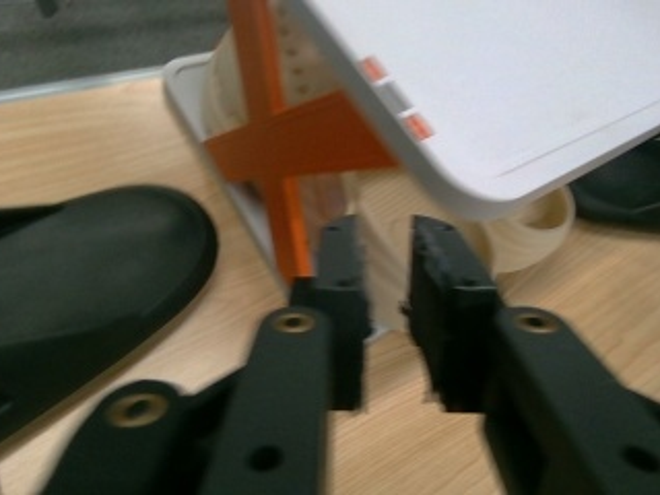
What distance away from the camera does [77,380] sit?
0.725ft

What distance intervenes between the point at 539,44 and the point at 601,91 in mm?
32

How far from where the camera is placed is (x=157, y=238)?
0.853ft

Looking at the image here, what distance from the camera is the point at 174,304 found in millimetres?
245

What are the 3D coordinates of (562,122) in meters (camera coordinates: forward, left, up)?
(0.164, -0.086, 0.046)

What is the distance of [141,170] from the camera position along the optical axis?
1.006 ft

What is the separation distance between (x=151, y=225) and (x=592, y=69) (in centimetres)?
23.7

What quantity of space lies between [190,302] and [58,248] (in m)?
0.075

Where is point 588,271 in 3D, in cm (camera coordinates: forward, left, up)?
(36.7, -21.6, -2.0)

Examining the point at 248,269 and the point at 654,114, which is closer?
the point at 654,114

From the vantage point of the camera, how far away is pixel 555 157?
0.501 feet

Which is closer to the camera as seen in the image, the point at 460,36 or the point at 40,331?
the point at 460,36

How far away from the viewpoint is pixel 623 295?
365mm

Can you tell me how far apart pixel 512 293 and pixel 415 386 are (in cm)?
11.3

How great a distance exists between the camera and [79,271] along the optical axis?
0.784 feet

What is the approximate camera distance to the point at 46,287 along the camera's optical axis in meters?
0.231

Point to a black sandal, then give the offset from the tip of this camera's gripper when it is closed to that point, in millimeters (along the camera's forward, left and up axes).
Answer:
(36, 289), offset (118, 161, -19)

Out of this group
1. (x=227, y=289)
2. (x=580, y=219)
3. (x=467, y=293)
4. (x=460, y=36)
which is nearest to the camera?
(x=467, y=293)
